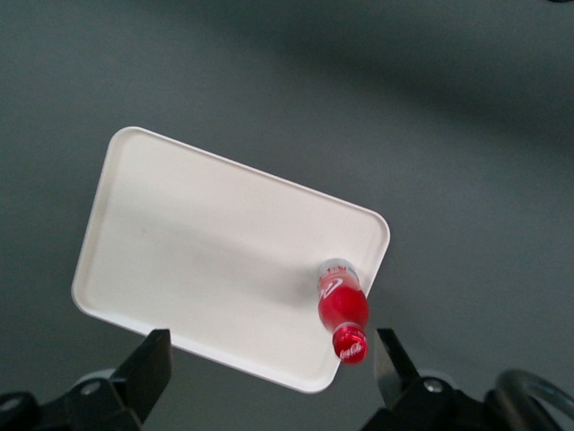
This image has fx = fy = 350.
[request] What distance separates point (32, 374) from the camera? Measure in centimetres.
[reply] Roughly 49.7 centimetres from the viewpoint.
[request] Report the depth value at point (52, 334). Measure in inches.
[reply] Point (52, 334) sits about 19.2 inches away.
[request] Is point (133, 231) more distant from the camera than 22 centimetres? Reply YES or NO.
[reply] YES
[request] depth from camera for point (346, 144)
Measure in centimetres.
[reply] Looks like 43.7 centimetres.
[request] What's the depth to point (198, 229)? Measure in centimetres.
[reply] The camera is 45.8 centimetres from point (198, 229).
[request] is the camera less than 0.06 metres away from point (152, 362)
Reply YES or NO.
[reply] NO
